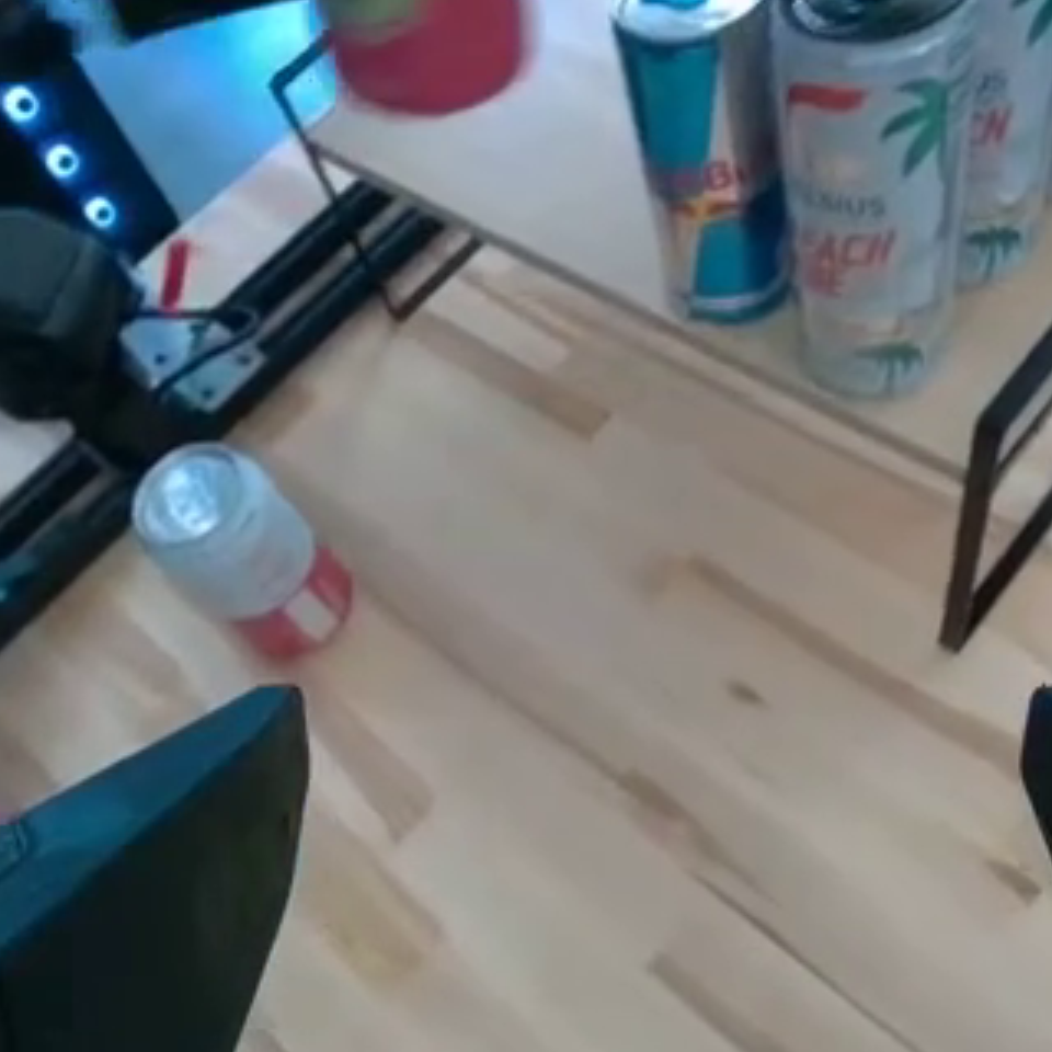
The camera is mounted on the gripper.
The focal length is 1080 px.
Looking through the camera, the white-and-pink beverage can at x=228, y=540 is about 49 centimeters away.
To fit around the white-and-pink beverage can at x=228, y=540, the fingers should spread 6 centimeters.
